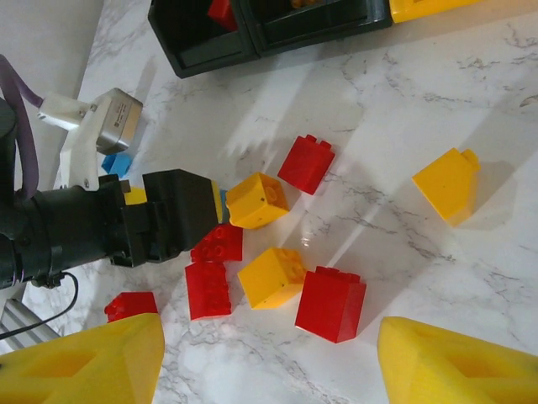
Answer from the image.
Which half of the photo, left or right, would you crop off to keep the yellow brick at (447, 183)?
Left.
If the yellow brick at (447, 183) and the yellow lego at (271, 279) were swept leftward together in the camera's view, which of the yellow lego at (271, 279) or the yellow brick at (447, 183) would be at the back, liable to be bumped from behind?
The yellow brick.
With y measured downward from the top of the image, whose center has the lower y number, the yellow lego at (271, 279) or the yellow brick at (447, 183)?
The yellow brick.
